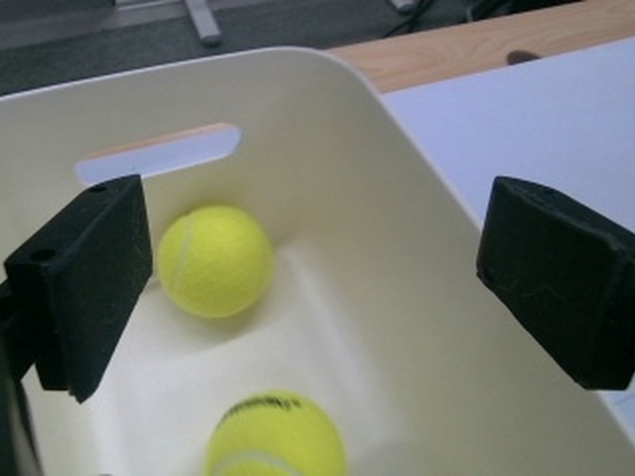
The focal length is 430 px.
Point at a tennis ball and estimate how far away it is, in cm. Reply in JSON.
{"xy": [215, 254], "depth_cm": 22.8}
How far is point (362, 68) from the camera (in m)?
0.459
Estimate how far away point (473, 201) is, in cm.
34.6
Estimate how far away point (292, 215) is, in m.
0.280
